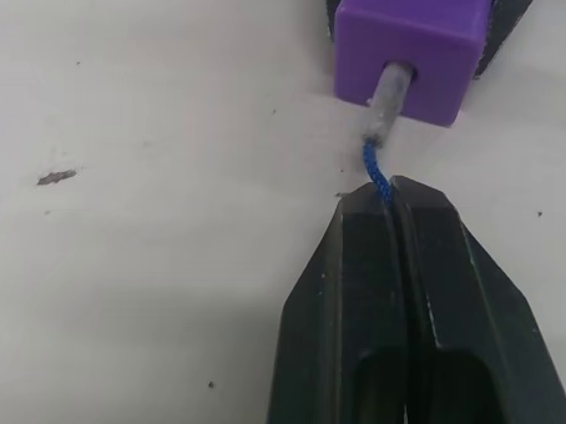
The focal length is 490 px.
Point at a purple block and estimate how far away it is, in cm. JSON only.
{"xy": [415, 3], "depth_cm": 9.3}
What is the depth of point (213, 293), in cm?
8.8
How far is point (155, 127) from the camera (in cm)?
10.6
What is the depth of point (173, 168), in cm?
10.1
